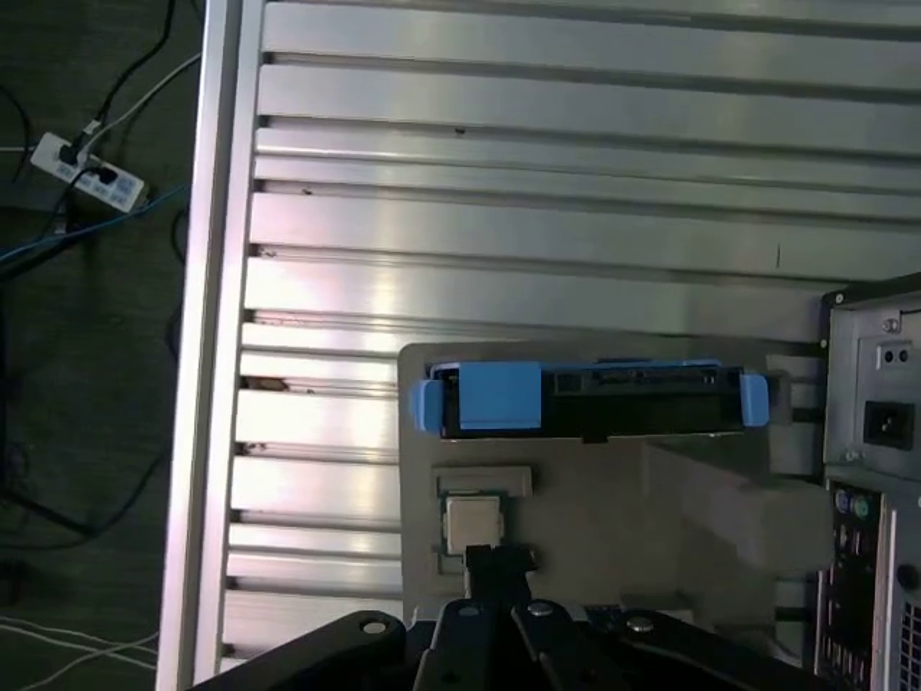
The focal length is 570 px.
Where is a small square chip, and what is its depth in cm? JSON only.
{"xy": [472, 523], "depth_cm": 31.8}
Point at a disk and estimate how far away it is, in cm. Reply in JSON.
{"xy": [583, 399], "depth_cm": 18.6}
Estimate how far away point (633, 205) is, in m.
0.349
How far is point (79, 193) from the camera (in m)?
1.179
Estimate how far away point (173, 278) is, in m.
1.184
